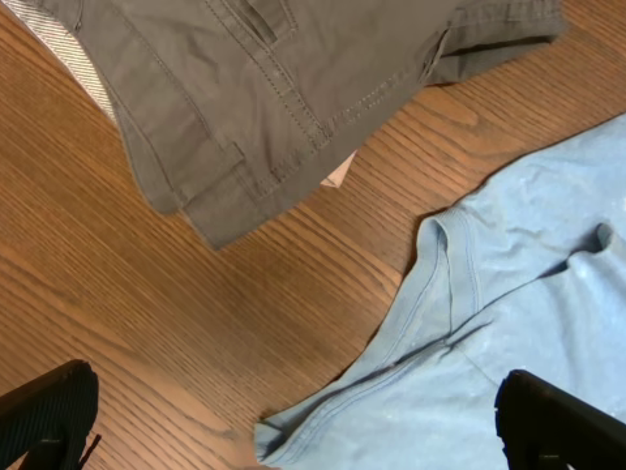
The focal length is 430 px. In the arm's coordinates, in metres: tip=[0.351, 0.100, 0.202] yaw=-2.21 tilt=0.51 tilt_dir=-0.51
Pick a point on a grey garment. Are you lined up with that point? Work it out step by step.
Grey garment: pixel (253, 84)
Spot straight below the gripper: (320, 298)
Offset right in the picture ≈ -0.036 m
Offset up in the picture ≈ 0.126 m
Picture right, in the arm's axes = (cos(yaw), sin(yaw)) = (cos(-2.21), sin(-2.21)) = (-0.597, -0.803)
Picture up, in the arm's axes = (-sin(yaw), cos(yaw)) = (0.803, -0.597)
Move = offset right · picture right + offset up · picture up = -0.036 · (-0.597, -0.803) + 0.126 · (0.803, -0.597) = (0.123, -0.046) m
New position = tip + move = (0.351, 0.100) + (0.123, -0.046) = (0.474, 0.054) m
Distance to move = √(0.123² + (-0.046)²) = 0.131 m
Lined up (within 0.02 m)? 0.131 ≥ 0.02, so no
